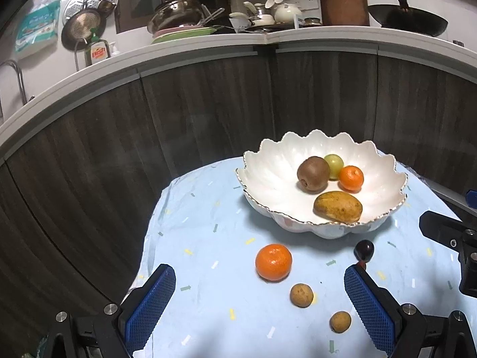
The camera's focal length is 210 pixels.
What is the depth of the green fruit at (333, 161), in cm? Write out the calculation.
True span ~ 4.6 cm
Opposite edges: (331, 153), (338, 177)
Span in pixels = sqrt((338 - 331)**2 + (177 - 153)**2) = 25 px
Distance from the camera = focal length * true span / span in pixels = 210 * 4.6 / 25 = 38.6 cm
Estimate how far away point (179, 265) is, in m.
0.273
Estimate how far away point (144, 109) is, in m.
0.408
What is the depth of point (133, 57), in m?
0.306
